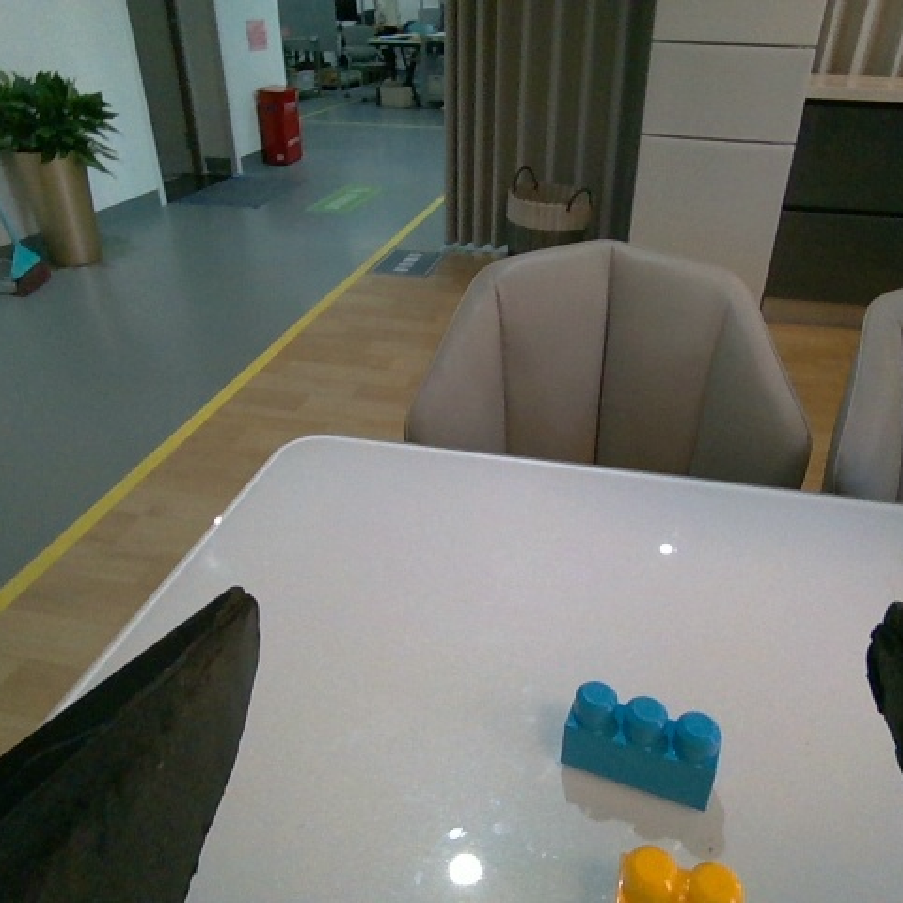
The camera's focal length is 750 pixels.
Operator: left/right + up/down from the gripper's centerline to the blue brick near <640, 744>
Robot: 80 millimeters right and 302 millimeters down.
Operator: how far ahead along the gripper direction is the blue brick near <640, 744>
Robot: That'd be 227 millimeters.
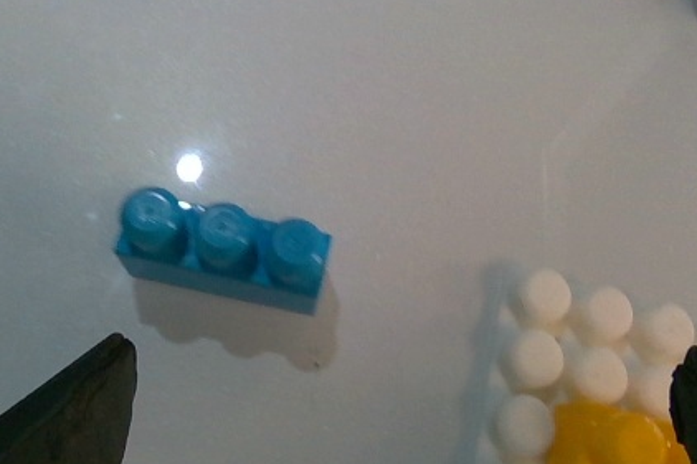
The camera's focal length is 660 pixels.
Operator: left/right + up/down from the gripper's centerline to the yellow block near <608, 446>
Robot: 100 millimeters right and 143 millimeters down.
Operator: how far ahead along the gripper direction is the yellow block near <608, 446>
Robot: That'd be 108 millimeters.
